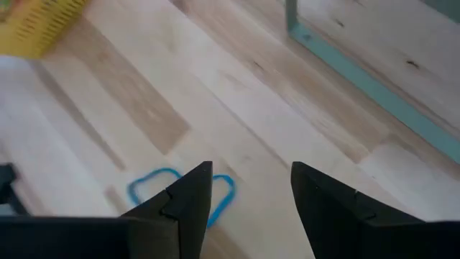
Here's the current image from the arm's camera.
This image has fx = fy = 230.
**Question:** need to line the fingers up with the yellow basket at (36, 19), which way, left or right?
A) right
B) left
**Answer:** B)

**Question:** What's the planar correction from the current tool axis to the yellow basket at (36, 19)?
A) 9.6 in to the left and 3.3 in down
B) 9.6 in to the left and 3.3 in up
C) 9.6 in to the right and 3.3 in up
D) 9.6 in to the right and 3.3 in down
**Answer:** B)

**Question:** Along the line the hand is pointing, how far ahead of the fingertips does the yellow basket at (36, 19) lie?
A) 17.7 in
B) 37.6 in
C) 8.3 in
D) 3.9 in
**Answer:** C)

